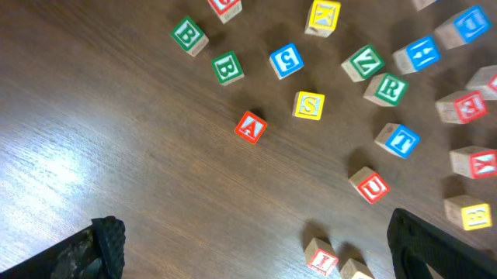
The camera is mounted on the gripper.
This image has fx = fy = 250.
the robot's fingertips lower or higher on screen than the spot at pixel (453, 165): lower
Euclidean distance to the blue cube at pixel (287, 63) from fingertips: 9.3 inches
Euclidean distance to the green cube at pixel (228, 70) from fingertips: 9.2 inches
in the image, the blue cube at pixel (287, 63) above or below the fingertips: above
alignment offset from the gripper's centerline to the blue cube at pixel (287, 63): 1.8 inches to the right / 0.9 inches up
